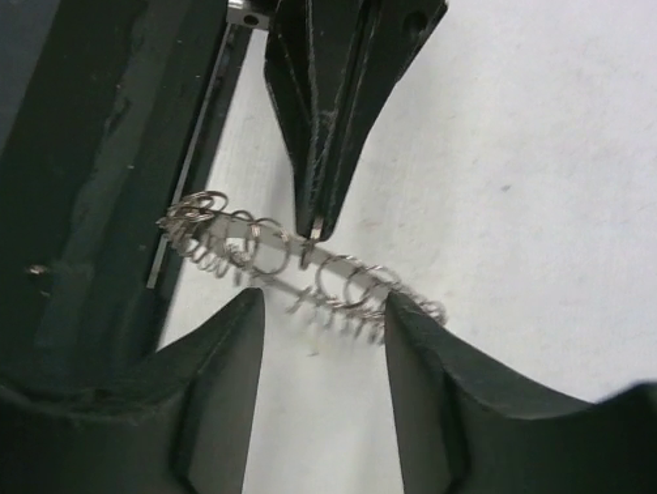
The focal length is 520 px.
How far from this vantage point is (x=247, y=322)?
0.440 ft

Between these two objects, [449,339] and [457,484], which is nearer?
[457,484]

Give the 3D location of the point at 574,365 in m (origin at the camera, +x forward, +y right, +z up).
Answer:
(0.365, 0.176, -0.085)

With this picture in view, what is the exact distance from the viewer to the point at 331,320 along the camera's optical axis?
0.37 m

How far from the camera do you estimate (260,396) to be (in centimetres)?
35.7

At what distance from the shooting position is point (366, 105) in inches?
6.71

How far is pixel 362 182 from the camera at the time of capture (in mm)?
390

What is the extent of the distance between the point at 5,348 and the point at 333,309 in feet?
0.76

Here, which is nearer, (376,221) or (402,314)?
(402,314)

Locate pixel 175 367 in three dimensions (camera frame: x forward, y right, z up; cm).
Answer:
(8.9, -2.6, -2.1)

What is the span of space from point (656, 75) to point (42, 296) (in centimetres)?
50.6

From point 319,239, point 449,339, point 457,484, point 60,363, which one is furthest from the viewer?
point 60,363

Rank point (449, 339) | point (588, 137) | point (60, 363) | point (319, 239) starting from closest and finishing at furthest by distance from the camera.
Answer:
point (449, 339) → point (319, 239) → point (60, 363) → point (588, 137)

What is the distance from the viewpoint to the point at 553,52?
16.31 inches

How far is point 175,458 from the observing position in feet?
0.24

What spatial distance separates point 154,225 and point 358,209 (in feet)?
0.50

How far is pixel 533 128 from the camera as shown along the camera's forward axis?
401mm

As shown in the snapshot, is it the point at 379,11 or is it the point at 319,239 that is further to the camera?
the point at 319,239

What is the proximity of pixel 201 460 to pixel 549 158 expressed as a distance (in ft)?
1.24

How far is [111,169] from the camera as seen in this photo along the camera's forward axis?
388 millimetres

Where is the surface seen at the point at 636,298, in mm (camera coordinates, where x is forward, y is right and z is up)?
(375, 228, -38)

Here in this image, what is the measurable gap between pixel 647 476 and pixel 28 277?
0.41 metres

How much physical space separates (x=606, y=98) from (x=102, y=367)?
0.44 m
